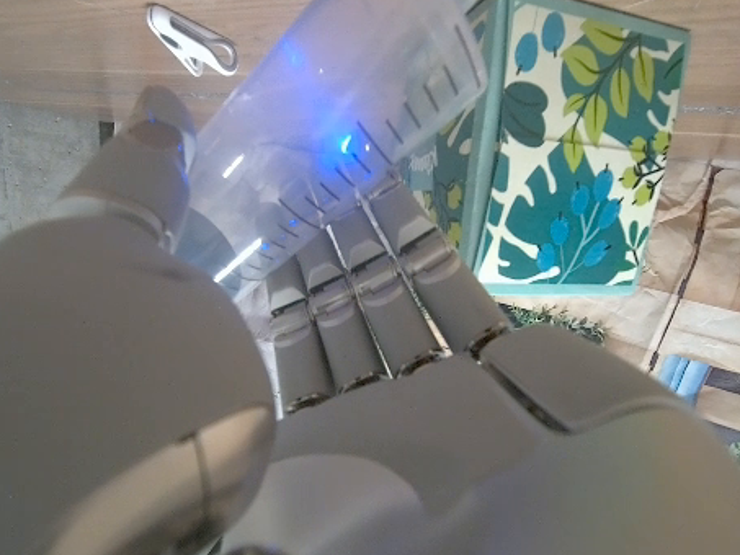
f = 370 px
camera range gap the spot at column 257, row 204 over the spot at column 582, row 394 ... 5 cm
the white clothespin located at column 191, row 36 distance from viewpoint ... 23 cm
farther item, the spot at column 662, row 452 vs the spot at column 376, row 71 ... the spot at column 376, row 71
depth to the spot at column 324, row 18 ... 9 cm
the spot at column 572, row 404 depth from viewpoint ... 6 cm
